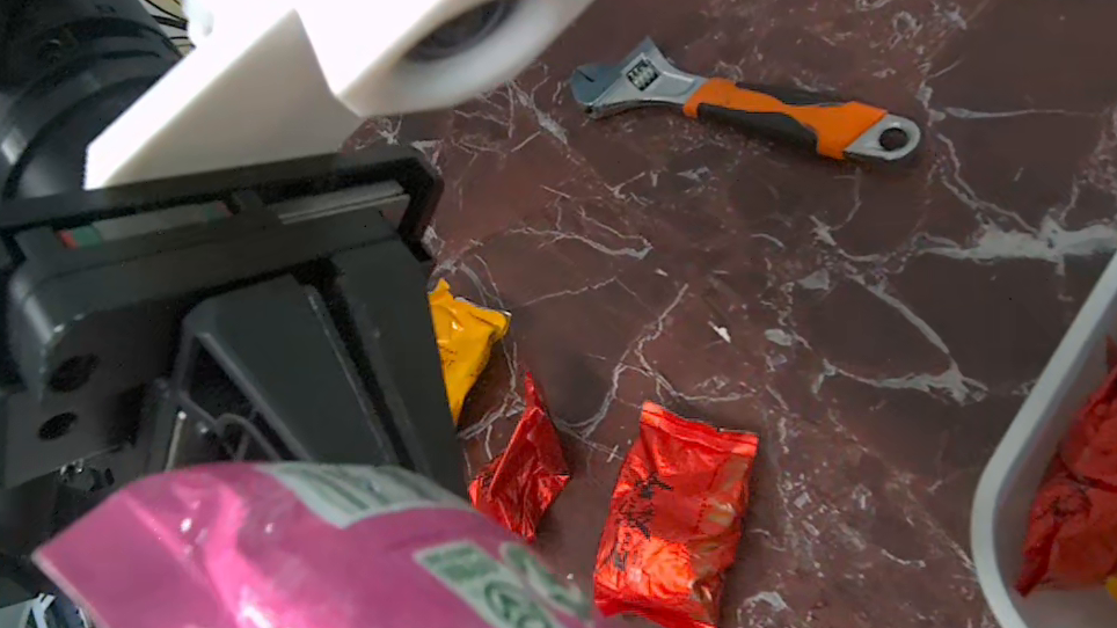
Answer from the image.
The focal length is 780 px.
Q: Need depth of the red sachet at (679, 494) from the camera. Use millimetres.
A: approx. 357 millimetres
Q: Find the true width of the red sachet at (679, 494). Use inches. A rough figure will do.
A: approx. 2 inches
